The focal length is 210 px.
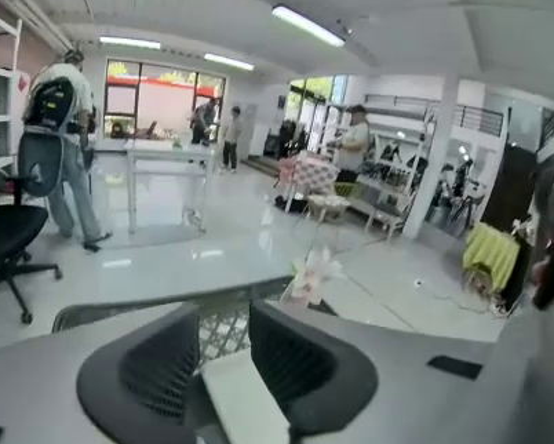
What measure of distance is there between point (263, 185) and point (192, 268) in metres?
2.99

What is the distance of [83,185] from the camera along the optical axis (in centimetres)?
109.5

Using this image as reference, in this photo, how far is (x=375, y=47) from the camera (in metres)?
2.87

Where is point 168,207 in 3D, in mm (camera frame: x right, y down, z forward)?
(-1311, -165, 2294)

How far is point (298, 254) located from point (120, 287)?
1.58 m

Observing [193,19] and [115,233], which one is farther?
[193,19]

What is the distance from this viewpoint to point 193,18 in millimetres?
2359

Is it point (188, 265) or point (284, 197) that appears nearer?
point (188, 265)

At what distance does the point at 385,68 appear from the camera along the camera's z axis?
3.47 m

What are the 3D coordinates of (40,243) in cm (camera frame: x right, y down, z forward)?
(-186.1, 23.4, 100.0)

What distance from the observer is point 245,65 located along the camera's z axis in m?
4.22

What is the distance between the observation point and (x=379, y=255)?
8.154 ft

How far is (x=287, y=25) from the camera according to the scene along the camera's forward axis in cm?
258.6

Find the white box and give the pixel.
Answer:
[247, 418]

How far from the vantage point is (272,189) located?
4.11 metres

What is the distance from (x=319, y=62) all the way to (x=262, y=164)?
9.780ft

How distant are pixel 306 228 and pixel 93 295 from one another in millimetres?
2366
